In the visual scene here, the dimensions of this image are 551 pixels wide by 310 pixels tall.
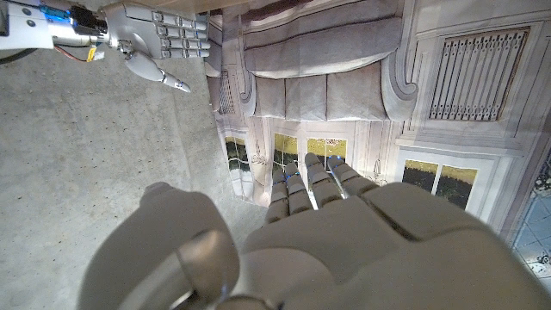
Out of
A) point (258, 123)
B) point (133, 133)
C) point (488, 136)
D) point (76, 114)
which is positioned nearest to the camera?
point (488, 136)

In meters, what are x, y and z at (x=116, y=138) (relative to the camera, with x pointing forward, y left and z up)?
(0.700, 0.568, 0.076)

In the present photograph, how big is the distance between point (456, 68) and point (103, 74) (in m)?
1.026

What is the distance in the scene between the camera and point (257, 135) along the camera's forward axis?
0.948 meters

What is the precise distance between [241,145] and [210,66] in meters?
0.377

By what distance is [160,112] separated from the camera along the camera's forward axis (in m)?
0.815

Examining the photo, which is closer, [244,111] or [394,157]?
[394,157]

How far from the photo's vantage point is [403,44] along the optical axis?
51.8 cm

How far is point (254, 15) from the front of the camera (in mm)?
700

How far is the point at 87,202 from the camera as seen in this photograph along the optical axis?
2.193 ft

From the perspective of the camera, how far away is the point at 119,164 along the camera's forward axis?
726 mm

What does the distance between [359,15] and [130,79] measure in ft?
2.588

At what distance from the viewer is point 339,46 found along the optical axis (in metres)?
0.594

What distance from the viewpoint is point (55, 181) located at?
0.588 m

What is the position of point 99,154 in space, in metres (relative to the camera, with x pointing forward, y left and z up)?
(0.667, 0.601, 0.020)

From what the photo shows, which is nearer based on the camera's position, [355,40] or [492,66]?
[492,66]

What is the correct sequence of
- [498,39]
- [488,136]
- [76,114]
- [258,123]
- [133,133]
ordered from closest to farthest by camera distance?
[498,39] < [488,136] < [76,114] < [133,133] < [258,123]

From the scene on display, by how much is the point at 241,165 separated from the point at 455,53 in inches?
36.27

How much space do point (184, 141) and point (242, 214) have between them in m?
0.796

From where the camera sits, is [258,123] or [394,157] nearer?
[394,157]

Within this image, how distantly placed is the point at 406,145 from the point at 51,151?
1065 mm

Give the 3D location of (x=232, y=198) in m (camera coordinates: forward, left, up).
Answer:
(1.371, 0.287, -0.247)

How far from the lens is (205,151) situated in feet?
3.464
